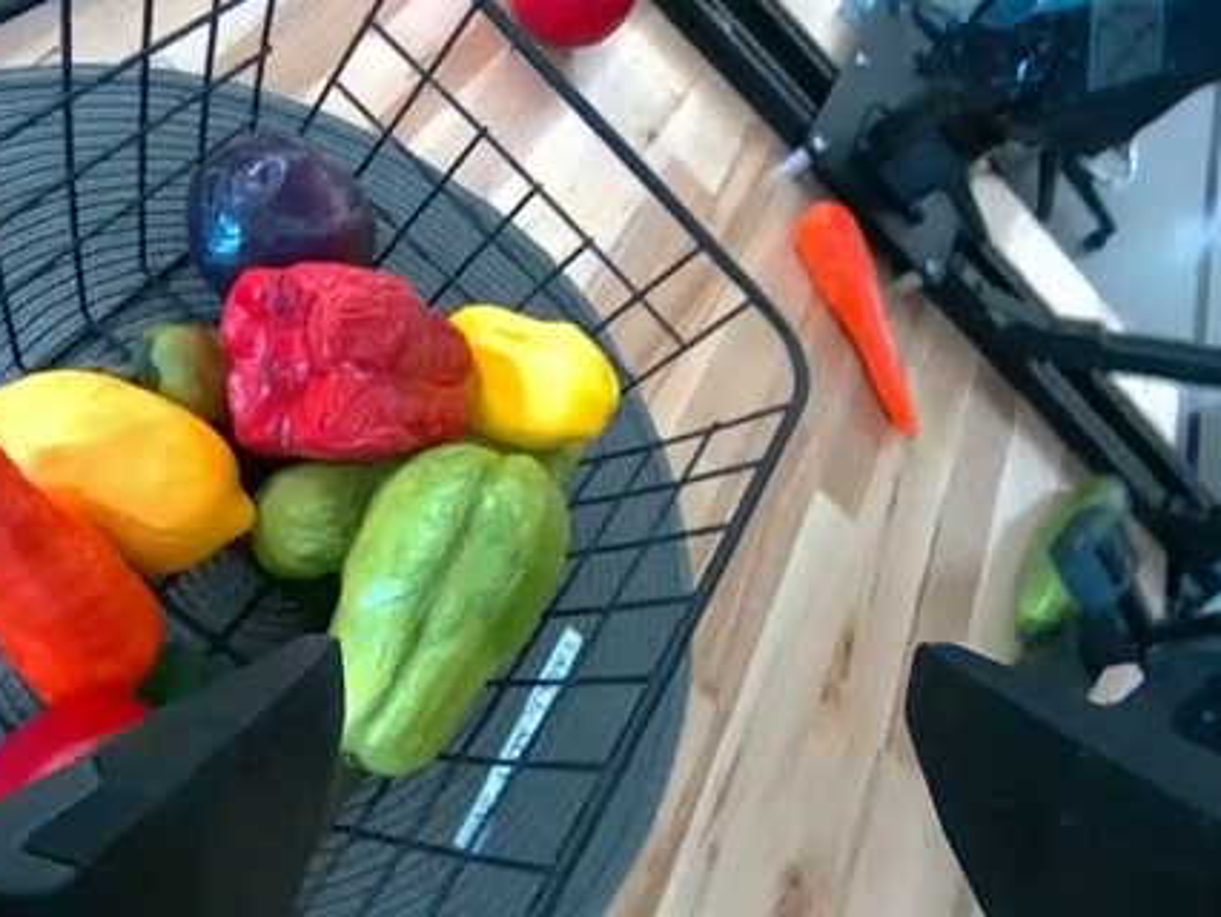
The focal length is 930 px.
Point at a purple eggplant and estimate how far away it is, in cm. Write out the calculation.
Pixel: (285, 210)
Edge pixels: (186, 223), (360, 188)
Span in the image = √((360 − 186)² + (223 − 188)²) = 177 px
True span ≈ 5.9 cm
Depth = focal length × true span / span in the image = 930 × 5.9 / 177 = 31.0 cm
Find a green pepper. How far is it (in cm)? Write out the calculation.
Pixel: (442, 586)
Edge pixels: (354, 763), (509, 453)
Span in the image = √((509 − 354)² + (763 − 453)²) = 347 px
True span ≈ 10.2 cm
Depth = focal length × true span / span in the image = 930 × 10.2 / 347 = 27.3 cm
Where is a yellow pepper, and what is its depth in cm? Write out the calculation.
Pixel: (130, 468)
Edge pixels: (26, 377), (228, 542)
Span in the image = √((228 − 26)² + (542 − 377)²) = 261 px
True span ≈ 7.2 cm
Depth = focal length × true span / span in the image = 930 × 7.2 / 261 = 25.7 cm
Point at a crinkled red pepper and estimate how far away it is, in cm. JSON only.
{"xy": [342, 362], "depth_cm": 26.7}
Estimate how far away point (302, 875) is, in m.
0.093
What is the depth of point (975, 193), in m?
0.636
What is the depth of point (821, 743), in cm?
44.5
